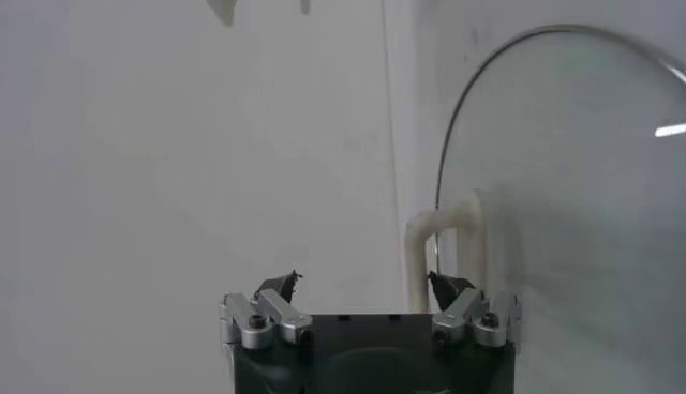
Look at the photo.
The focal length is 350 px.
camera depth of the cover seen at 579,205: 18.2 centimetres
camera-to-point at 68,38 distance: 52.6 centimetres
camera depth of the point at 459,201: 32.8 centimetres
